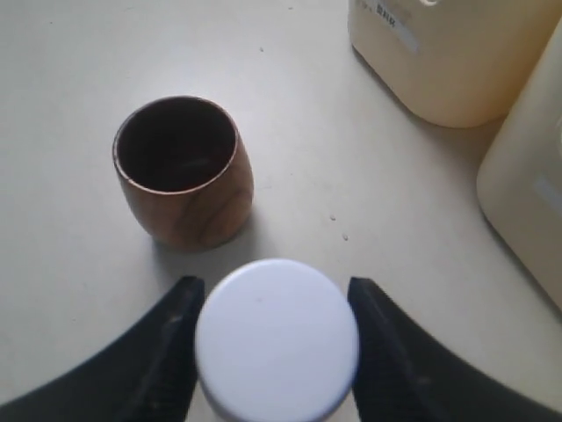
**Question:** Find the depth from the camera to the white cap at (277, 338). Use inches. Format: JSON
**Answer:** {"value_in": 3.6}

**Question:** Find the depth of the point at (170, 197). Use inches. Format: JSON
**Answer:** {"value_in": 8.4}

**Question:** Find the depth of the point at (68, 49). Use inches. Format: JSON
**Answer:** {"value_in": 15.2}

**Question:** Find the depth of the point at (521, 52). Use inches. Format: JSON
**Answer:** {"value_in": 10.0}

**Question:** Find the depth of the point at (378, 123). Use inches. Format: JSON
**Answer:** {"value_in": 13.3}

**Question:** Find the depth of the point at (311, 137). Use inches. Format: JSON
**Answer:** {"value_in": 13.0}

